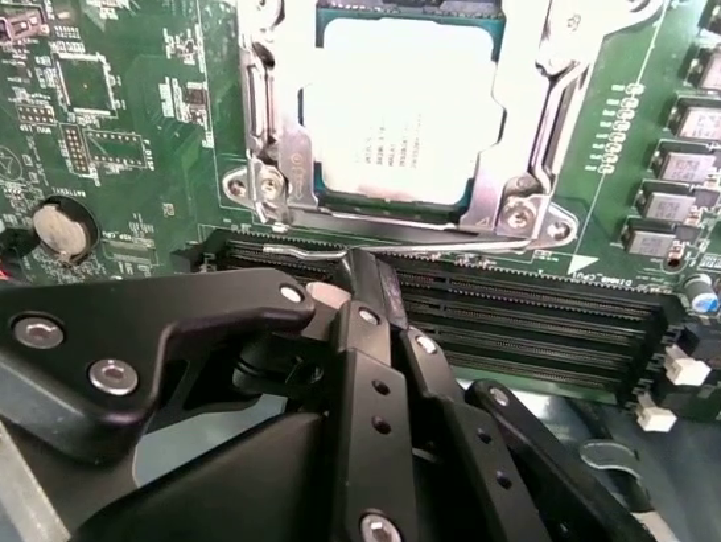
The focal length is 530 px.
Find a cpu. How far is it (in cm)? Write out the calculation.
Location: (400, 111)
Opposite edges: (320, 102), (501, 118)
Apparent size = √((501 - 320)² + (118 - 102)²) = 182 px
True size ≈ 4.5 cm
Distance = focal length · true size / apparent size = 530 · 4.5 / 182 = 13.1 cm
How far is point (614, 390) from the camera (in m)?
0.170
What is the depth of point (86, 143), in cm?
16.6
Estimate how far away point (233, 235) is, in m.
0.172
